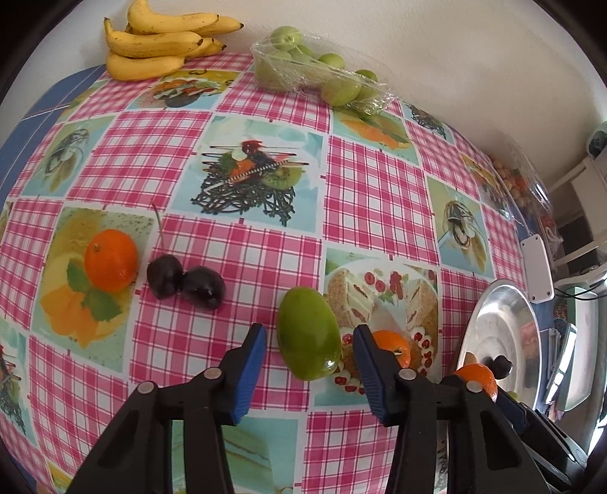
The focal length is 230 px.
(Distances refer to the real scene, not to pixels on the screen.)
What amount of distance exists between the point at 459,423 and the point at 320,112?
0.948ft

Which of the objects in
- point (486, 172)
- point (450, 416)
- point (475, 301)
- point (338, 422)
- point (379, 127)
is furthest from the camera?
point (486, 172)

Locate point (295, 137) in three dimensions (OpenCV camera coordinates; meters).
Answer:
(-0.012, -0.126, 0.200)

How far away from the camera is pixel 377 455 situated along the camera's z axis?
132 mm

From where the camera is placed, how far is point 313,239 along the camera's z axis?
0.565 feet

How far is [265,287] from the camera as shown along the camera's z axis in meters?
0.153

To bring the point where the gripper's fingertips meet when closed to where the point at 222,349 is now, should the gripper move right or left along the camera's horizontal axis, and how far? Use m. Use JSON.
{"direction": "left", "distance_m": 0.053}

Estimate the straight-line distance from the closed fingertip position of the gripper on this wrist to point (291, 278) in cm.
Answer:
4.1

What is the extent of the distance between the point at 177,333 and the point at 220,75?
1.020ft

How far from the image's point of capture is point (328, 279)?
16.6cm

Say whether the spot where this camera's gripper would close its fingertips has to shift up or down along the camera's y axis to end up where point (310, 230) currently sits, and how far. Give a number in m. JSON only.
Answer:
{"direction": "up", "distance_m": 0.063}

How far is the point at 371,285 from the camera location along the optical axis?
0.174 metres

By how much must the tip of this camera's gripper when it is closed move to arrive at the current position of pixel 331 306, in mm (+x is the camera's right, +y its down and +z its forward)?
(17, -8, 31)

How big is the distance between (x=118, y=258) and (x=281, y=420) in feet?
0.468

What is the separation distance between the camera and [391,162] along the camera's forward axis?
228 millimetres

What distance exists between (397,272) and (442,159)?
0.220 m

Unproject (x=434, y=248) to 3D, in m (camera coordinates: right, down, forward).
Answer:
(0.126, -0.019, 0.208)

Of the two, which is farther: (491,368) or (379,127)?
(379,127)

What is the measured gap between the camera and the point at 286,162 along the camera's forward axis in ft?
0.621

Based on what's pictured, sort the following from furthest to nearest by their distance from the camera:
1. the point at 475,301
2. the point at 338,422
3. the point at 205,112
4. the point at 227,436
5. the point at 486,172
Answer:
the point at 486,172
the point at 475,301
the point at 205,112
the point at 338,422
the point at 227,436

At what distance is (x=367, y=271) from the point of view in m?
0.177

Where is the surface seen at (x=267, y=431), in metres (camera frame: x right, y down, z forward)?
(-0.026, 0.106, 0.122)

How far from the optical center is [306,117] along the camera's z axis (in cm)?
21.4

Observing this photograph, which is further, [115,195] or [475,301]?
[475,301]

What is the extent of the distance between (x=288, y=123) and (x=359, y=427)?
0.908 feet

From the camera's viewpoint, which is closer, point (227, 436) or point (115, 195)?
point (227, 436)

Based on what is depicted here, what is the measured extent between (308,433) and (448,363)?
0.140 m
